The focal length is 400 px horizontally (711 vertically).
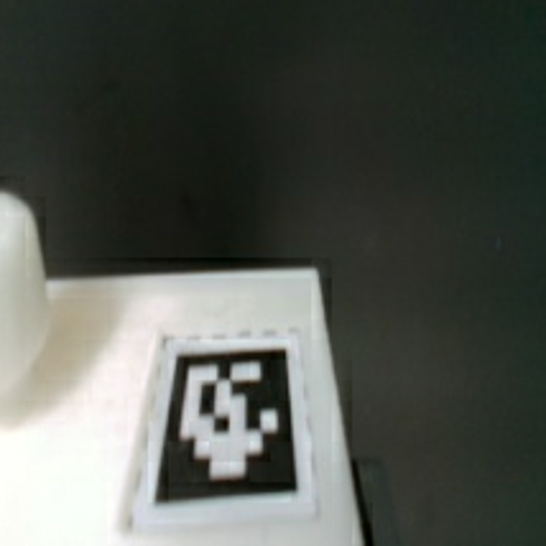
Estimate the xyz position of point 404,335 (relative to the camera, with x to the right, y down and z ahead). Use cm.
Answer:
(5.0, 1.3, 15.3)

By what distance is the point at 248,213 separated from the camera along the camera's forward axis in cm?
13.9

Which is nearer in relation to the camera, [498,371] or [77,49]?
[77,49]

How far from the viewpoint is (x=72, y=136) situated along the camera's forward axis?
0.13m

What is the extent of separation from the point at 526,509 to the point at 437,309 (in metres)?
0.08

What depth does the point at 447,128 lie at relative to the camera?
0.13 metres

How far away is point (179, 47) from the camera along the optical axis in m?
0.12

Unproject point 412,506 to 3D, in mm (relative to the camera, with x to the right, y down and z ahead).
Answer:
(60, 57, 174)

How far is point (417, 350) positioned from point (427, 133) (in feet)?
0.16

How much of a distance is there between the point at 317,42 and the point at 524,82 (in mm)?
68

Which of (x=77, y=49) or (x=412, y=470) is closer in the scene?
(x=77, y=49)

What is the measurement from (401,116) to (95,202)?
103mm

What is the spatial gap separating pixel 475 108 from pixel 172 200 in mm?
102

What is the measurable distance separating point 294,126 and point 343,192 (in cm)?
2.1

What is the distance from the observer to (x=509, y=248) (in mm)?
145

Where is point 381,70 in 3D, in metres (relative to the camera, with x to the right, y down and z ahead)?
(0.034, -0.036, 0.128)

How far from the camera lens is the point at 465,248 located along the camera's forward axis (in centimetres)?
14.4

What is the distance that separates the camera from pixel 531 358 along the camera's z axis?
0.515 ft

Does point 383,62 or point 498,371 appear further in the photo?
point 498,371

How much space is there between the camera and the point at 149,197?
0.14 m

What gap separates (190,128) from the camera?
0.430ft
